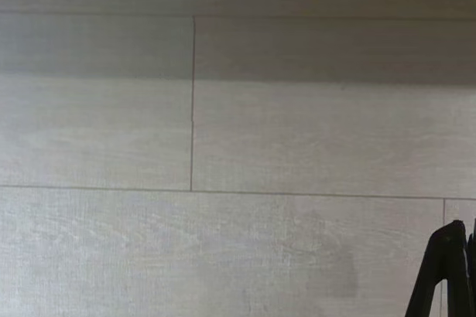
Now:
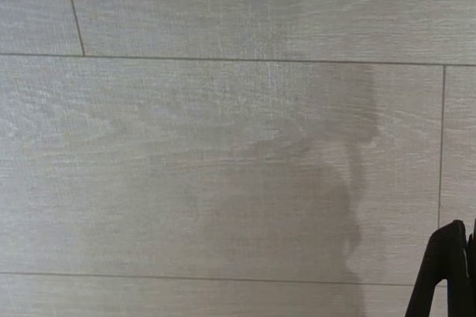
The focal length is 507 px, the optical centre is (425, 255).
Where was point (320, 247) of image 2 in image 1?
out of view
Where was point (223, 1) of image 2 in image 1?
[293, 156]
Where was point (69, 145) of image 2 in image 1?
[163, 253]
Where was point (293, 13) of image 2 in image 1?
[340, 164]
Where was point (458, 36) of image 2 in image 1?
[453, 180]
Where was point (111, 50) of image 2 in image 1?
[210, 187]
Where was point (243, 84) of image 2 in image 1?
[299, 211]
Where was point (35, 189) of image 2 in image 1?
[127, 286]
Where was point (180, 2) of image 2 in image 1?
[264, 157]
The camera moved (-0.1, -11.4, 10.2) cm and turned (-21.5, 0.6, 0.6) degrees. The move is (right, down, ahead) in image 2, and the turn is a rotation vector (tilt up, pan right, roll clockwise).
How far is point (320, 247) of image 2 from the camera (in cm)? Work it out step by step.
In image 1: out of view, so can't triangulate
Depth ≈ 45.8 cm
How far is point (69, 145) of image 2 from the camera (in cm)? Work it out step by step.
In image 1: (163, 253)
Lens distortion: too large to triangulate
Depth ≈ 42.6 cm
